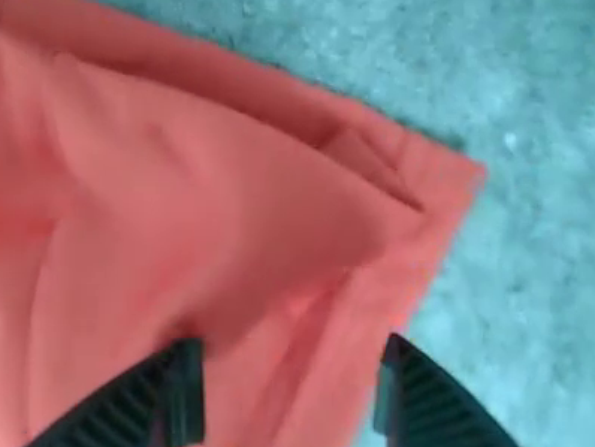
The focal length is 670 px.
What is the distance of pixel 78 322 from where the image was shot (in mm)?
134

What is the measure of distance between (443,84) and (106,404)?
0.293 ft

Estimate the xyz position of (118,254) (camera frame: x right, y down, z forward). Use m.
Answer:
(-0.035, 0.006, 0.130)

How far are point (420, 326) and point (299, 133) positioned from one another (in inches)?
2.14

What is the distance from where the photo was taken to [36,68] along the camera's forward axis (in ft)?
0.383

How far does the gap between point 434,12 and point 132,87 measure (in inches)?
2.40

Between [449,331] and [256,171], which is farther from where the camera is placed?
[449,331]

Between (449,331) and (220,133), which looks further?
(449,331)

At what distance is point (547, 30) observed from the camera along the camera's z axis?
13.8 cm

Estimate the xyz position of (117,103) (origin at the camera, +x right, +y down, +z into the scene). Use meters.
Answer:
(-0.032, -0.021, 0.117)

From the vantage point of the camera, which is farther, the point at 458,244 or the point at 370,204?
the point at 458,244

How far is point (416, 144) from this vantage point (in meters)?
0.137

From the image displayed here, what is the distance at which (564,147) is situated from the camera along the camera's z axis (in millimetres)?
145

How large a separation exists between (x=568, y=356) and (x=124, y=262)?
0.102m

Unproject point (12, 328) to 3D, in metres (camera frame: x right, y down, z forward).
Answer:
(-0.058, 0.021, 0.133)

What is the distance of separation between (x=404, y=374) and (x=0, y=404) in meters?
0.085

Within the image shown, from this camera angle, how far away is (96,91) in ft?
0.382

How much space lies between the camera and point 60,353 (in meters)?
0.135

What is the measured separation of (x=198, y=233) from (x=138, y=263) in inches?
0.56

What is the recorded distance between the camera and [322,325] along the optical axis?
0.139 m

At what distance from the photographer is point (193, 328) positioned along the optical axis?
132 millimetres
